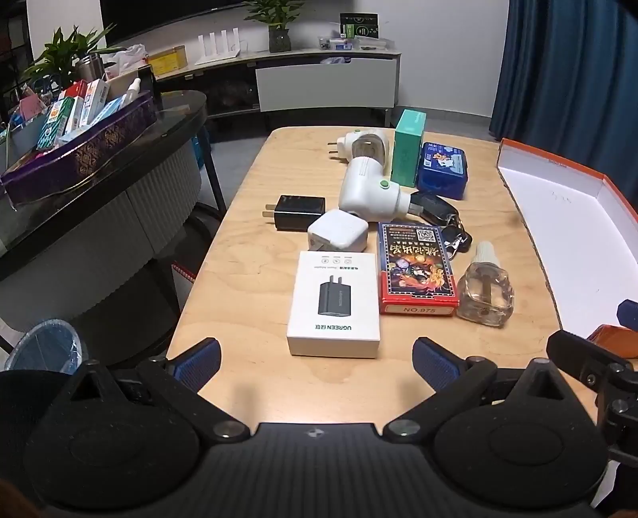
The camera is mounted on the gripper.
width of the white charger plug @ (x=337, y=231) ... 0.05 meters.
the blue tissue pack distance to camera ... 0.31 meters.
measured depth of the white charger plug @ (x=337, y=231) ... 0.24 meters.
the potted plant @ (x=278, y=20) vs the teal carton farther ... The potted plant.
